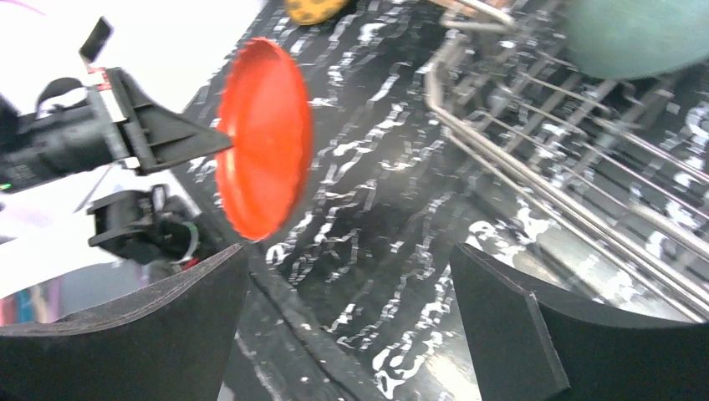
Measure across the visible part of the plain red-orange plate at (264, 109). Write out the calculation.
Actual size ≈ 17.0 cm
Edges: (262, 239), (267, 40)
Size in pixels = √((267 - 262)² + (239 - 40)²) = 199 px
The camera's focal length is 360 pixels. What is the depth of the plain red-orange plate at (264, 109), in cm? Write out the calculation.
Depth = focal length · actual size / size in pixels = 360 · 17.0 / 199 = 30.8 cm
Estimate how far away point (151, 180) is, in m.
0.67
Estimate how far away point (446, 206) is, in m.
0.42
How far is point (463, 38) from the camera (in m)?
0.30
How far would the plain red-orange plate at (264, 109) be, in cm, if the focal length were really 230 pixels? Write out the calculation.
Depth = focal length · actual size / size in pixels = 230 · 17.0 / 199 = 19.6 cm
